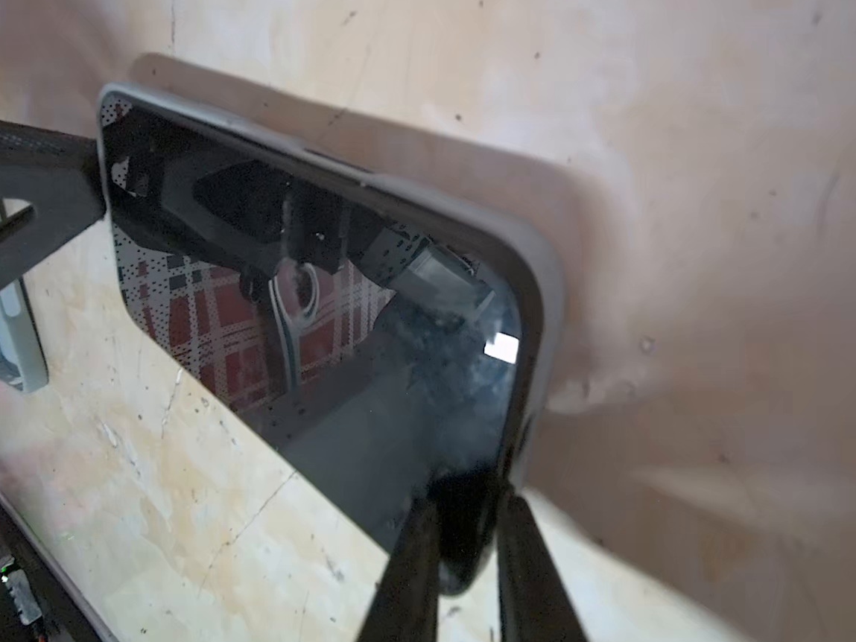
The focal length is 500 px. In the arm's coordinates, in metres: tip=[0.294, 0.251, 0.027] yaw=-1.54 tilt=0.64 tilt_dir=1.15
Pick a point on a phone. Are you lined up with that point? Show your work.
Phone: at (352, 301)
Where the gripper would land if it went straight down: (464, 539)
Offset right in the image ≈ -0.026 m
Offset up in the image ≈ 0.040 m
Image right, in the arm's axes = (cos(yaw), sin(yaw)) = (cos(-1.54), sin(-1.54)) = (0.031, -1.000)
Image up, in the arm's axes = (-sin(yaw), cos(yaw)) = (1.000, 0.031)
Move = offset right · image right + offset up · image up = -0.026 · (0.031, -1.000) + 0.040 · (1.000, 0.031) = (0.039, 0.027) m
New position = tip + move = (0.294, 0.251) + (0.039, 0.027) = (0.333, 0.278) m
Distance to move = √(0.039² + 0.027²) = 0.047 m
Lined up (within 0.02 m)? 0.047 ≥ 0.02, so no
